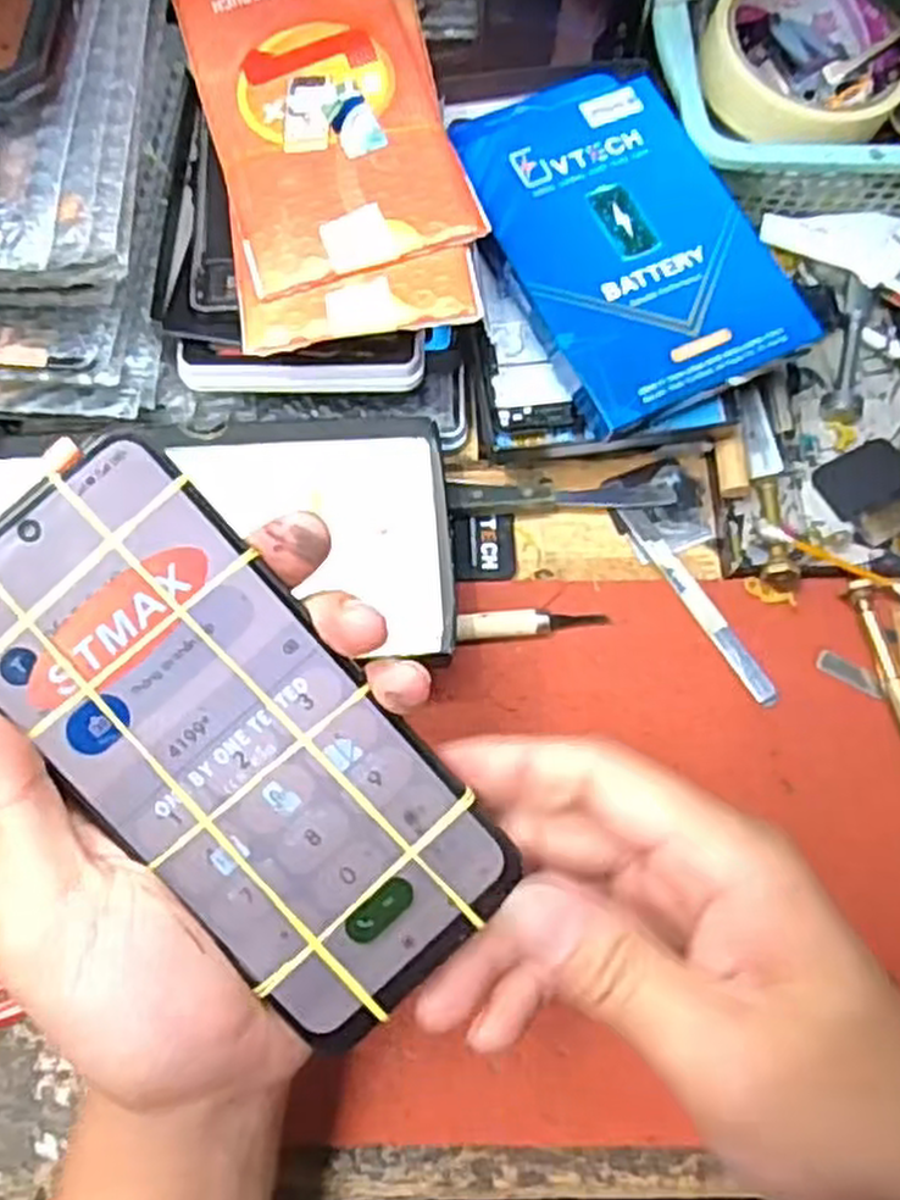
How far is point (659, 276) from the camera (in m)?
0.385
